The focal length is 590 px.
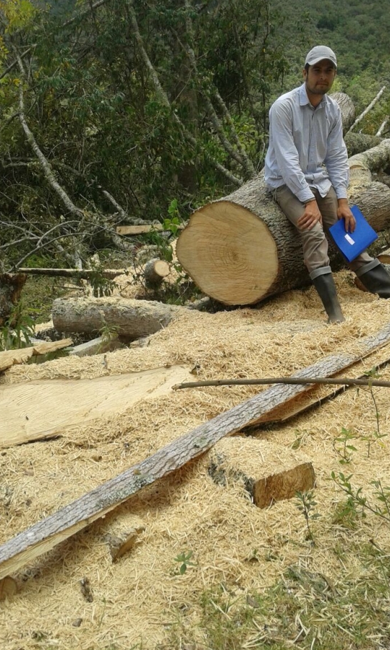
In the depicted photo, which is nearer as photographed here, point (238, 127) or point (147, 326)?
point (147, 326)

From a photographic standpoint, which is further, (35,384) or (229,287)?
(229,287)

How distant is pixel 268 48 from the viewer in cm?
997

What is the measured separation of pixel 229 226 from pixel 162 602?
2941 millimetres

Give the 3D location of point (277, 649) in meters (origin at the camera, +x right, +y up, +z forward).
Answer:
(0.24, -0.94, 1.72)

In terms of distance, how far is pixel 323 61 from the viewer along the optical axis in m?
3.81

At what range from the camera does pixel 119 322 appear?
181 inches

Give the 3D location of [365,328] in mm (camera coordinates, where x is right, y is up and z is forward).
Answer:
(1032, -21, 3558)

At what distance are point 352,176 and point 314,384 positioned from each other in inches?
158

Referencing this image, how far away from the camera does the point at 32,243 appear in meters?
7.62

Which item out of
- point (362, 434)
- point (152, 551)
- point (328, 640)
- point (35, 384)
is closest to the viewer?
point (328, 640)

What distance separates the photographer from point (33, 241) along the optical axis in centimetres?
757

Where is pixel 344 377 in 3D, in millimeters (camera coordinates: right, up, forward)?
(784, -276, 3085)

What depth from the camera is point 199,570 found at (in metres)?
2.03

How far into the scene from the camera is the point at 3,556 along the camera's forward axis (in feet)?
6.75

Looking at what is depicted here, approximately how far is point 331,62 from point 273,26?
6.84 m

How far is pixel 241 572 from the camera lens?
2003mm

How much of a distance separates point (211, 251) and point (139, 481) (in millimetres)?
2479

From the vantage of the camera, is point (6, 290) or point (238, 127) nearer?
point (6, 290)

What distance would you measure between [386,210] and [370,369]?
225cm

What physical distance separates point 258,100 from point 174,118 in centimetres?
285

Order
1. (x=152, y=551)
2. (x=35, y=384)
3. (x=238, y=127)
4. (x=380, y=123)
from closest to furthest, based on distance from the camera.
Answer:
(x=152, y=551), (x=35, y=384), (x=238, y=127), (x=380, y=123)

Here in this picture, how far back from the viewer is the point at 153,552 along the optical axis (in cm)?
216
